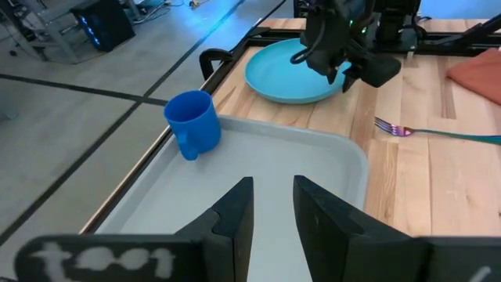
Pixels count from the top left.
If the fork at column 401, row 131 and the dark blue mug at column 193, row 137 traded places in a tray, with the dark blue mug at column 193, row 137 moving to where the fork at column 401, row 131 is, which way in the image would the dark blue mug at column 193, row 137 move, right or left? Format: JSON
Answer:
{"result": "right"}
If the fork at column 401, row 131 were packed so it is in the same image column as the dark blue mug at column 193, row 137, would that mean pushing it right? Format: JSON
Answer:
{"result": "no"}
